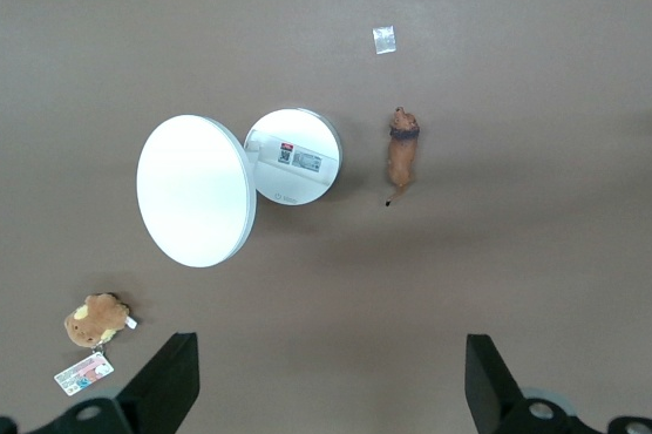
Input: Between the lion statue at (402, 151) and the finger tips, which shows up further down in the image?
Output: The finger tips
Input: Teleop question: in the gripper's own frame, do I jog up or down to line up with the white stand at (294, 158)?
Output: Up
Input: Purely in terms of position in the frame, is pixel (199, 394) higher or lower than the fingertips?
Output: Lower
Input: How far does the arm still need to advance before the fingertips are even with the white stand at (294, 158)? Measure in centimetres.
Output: 39.6cm
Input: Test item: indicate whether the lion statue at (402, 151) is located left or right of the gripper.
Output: Right
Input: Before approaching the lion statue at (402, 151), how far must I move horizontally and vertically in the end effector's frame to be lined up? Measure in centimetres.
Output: Right 5.6cm and up 5.5cm
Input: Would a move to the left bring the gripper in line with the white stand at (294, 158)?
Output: Yes
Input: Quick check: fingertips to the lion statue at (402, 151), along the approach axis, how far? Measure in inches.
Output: 14.2in
